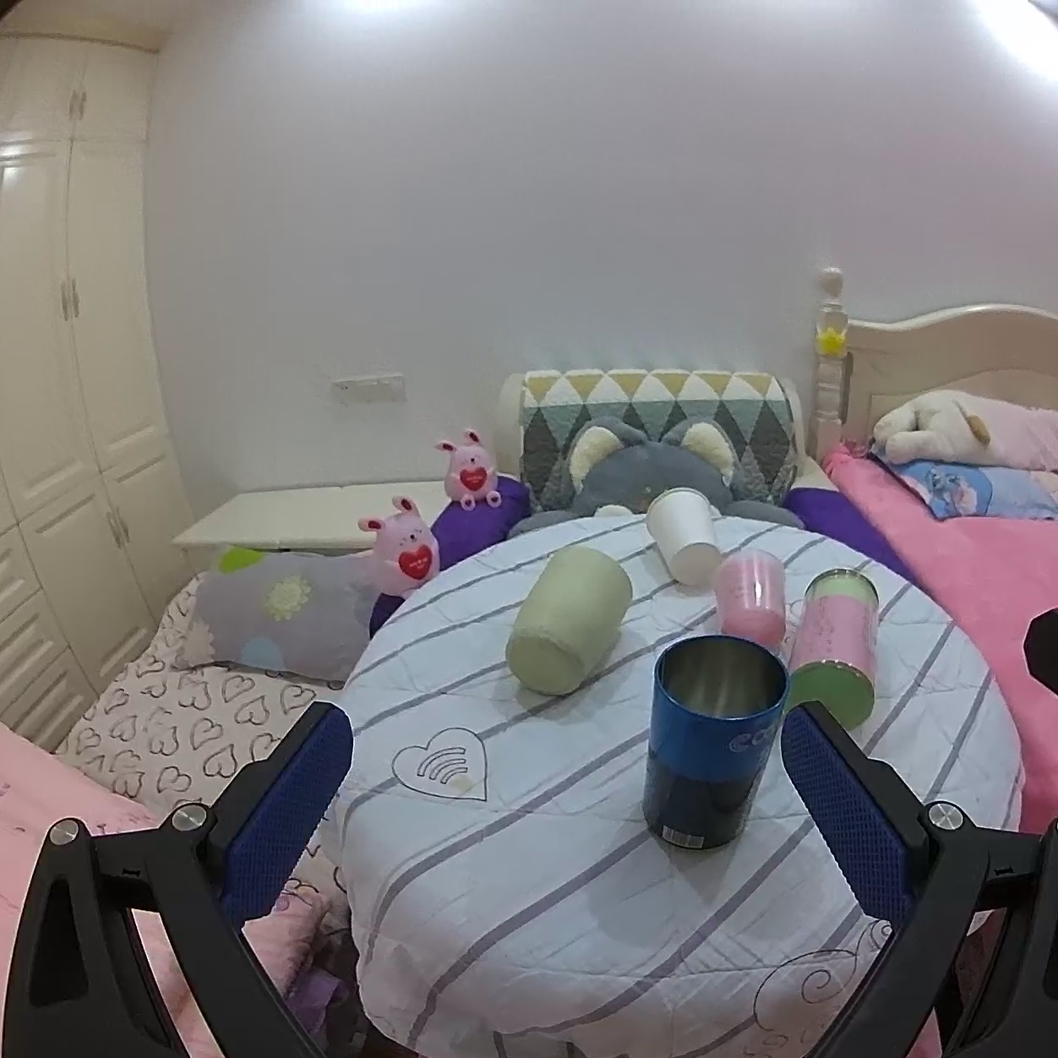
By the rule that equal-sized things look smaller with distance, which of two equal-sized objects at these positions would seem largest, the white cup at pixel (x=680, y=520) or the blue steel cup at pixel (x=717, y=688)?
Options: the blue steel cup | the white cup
the blue steel cup
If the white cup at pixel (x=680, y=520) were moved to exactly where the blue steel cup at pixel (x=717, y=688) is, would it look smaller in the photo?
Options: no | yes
no
